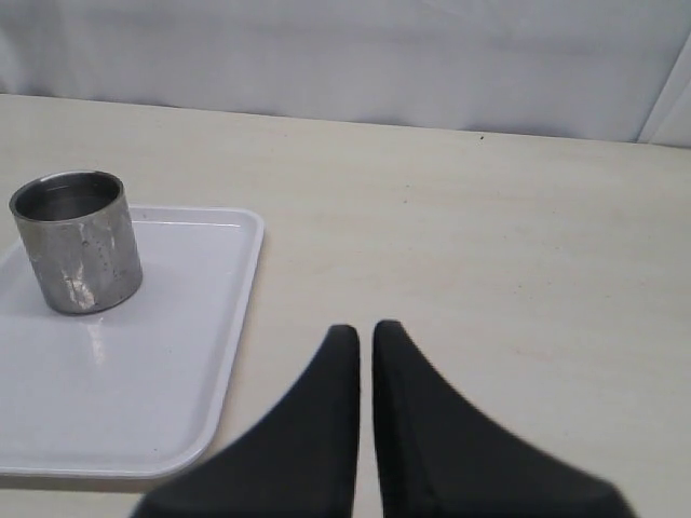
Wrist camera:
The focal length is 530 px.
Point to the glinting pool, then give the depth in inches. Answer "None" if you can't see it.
None
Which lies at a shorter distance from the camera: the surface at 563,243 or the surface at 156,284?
the surface at 156,284
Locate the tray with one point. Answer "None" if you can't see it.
131,378
